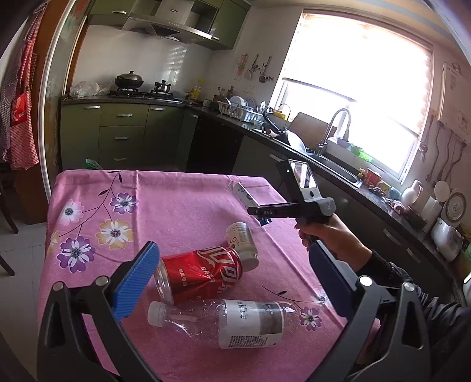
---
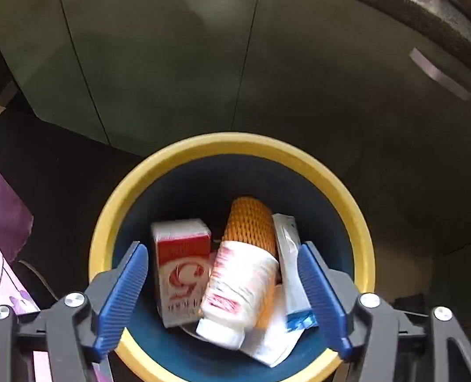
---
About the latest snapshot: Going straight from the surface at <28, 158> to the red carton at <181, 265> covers 1007 millimetres.
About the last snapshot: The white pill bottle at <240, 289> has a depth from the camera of 212 millimetres.
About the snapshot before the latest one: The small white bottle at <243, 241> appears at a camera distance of 290 millimetres.
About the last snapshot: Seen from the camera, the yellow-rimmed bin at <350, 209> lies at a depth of 227 millimetres.
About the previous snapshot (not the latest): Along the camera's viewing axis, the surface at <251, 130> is 1170 millimetres out.
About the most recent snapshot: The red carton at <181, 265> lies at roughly 250 millimetres from the camera.
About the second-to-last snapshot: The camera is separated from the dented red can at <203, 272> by 200 millimetres.
